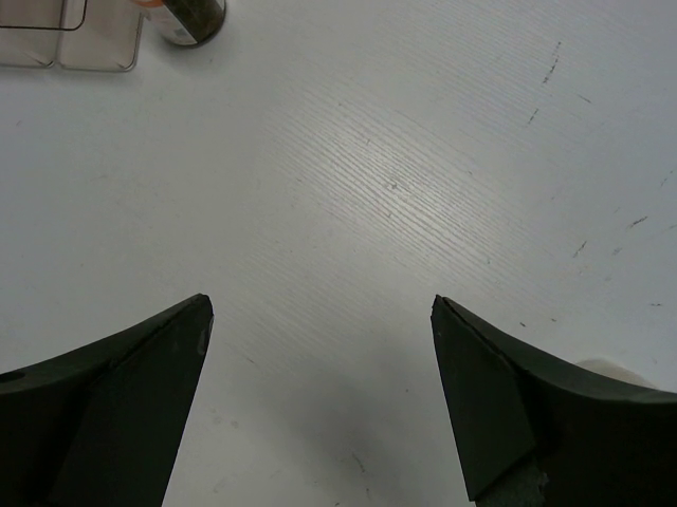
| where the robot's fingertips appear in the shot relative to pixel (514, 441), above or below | above |
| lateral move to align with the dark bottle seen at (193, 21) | 0.11 metres to the left |
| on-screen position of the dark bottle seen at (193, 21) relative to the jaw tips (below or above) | above |
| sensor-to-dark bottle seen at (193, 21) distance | 0.32 metres |
